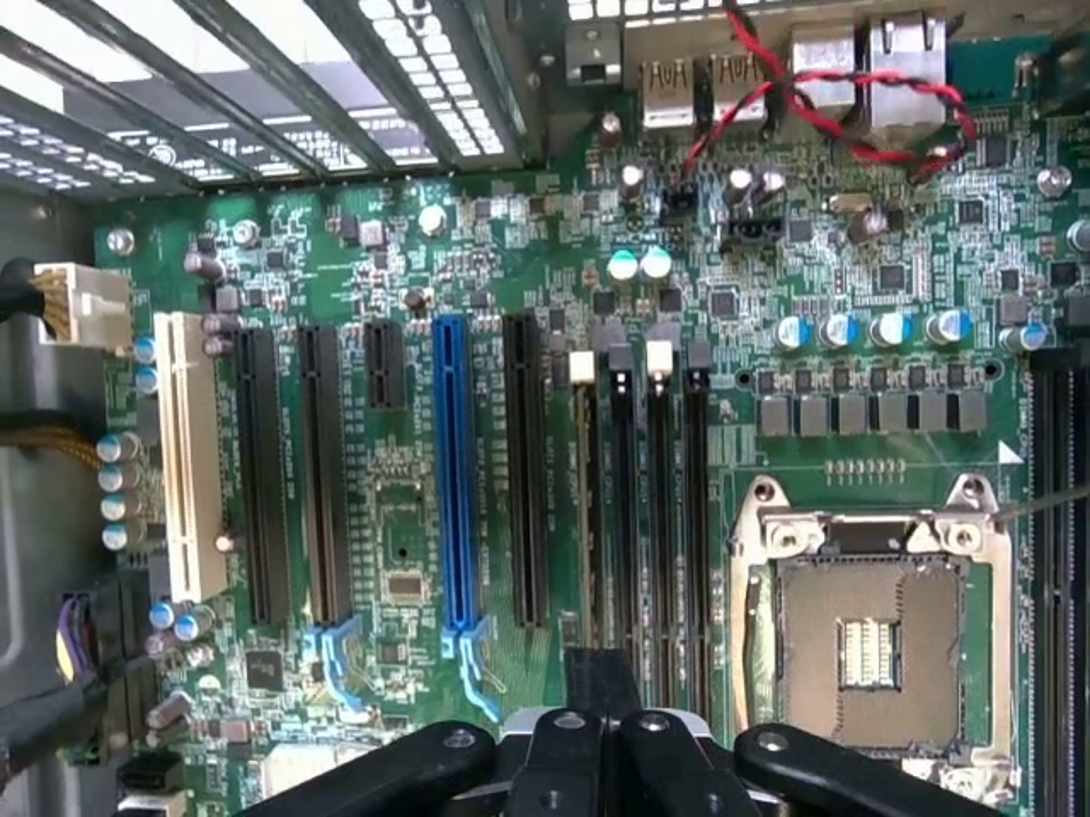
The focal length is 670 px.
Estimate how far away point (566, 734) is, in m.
0.095
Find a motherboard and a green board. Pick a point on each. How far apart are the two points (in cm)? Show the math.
Motherboard: at (486, 424), depth ≈ 20.0 cm
Green board: at (528, 239), depth ≈ 19.6 cm
Gap in the image plane ≈ 5.6 cm
Depth gap = 20.0 - 19.6 = 0.4 cm
Straight-line distance = sqrt(gap in the image plane^2 + depth gap^2) = sqrt(5.6^2 + 0.4^2) = 5.6 cm
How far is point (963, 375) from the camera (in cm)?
18.4
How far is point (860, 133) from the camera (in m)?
0.164
